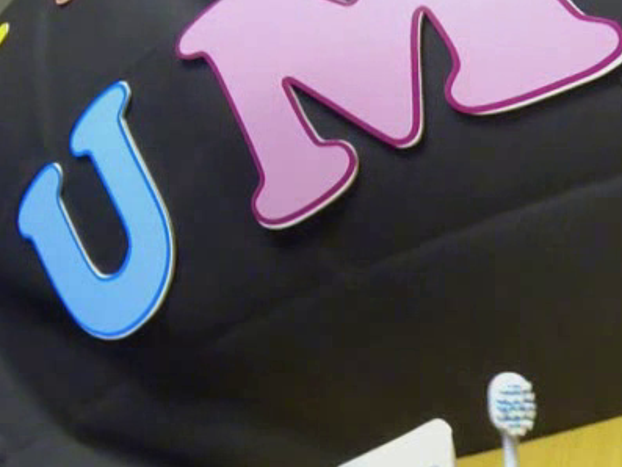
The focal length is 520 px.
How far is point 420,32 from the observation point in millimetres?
385

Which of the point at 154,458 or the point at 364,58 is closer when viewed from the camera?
the point at 364,58

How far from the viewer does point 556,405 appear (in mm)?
398

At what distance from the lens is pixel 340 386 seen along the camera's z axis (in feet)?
1.661

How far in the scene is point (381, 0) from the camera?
0.399 meters

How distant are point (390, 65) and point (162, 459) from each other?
66.6 cm

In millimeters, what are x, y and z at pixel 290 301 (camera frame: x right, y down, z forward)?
(-20, 75, 501)

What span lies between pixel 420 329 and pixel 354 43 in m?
0.301

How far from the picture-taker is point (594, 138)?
33.3cm

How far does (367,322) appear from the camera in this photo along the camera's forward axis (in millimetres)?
466

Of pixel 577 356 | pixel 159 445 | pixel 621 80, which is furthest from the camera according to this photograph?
pixel 159 445

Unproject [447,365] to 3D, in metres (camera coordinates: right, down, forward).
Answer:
(0.126, 0.139, 0.440)

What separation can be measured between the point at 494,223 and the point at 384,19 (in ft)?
0.736

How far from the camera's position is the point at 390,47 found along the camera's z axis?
1.311ft

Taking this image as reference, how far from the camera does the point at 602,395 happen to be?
37.3 cm

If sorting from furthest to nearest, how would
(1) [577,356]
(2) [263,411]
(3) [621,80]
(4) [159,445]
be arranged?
1. (4) [159,445]
2. (2) [263,411]
3. (1) [577,356]
4. (3) [621,80]

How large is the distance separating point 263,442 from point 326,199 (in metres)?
0.361

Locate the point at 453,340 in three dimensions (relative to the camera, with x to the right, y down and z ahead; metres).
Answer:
(0.128, 0.109, 0.430)

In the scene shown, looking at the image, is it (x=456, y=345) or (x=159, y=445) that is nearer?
(x=456, y=345)

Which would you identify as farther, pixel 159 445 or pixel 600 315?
pixel 159 445

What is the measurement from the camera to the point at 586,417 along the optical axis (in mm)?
384

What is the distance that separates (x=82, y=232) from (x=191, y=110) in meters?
0.245

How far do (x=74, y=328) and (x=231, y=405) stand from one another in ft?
0.901
